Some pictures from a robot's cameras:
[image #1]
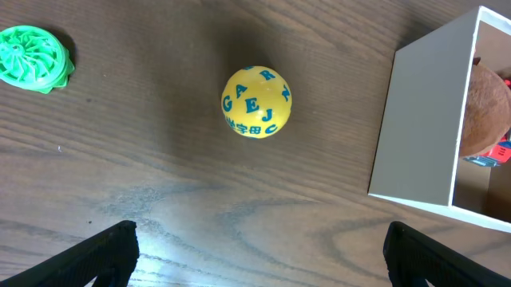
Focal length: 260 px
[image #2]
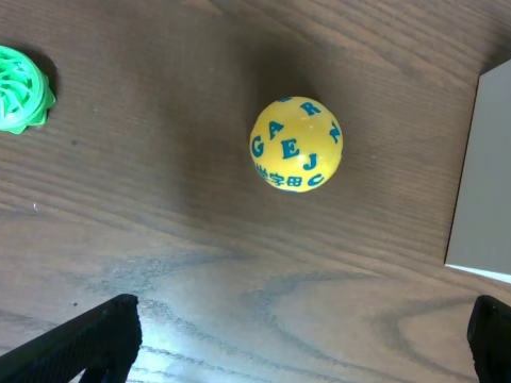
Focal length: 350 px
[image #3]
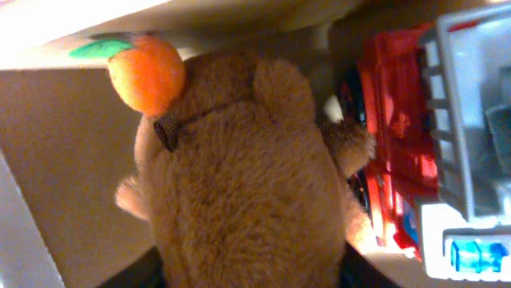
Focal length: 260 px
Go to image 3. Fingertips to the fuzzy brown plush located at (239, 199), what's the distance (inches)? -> Distance is 1.4 inches.
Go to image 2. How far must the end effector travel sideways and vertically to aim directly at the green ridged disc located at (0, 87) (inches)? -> Translate 7.2 inches left and 1.5 inches up.
